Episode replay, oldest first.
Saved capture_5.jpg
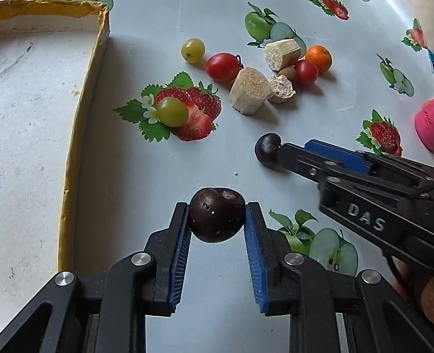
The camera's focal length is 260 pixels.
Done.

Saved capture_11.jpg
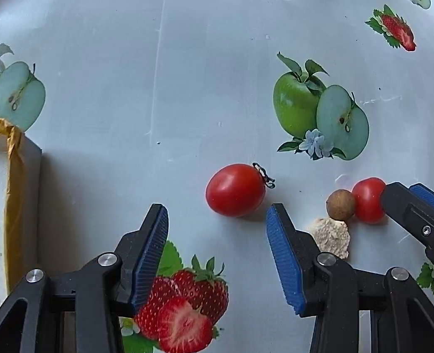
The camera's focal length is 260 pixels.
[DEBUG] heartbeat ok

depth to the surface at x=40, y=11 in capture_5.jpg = 0.180 m
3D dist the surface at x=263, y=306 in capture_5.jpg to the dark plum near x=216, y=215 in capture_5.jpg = 0.048 m
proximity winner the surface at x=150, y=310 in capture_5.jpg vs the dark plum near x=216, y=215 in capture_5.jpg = the surface at x=150, y=310 in capture_5.jpg
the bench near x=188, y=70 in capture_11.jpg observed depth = 0.163 m
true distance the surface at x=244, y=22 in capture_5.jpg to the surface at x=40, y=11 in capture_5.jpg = 0.245 m
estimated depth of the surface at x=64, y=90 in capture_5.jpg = 0.190 m
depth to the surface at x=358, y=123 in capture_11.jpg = 0.186 m
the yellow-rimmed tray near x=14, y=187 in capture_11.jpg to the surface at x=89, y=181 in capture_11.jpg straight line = 0.049 m
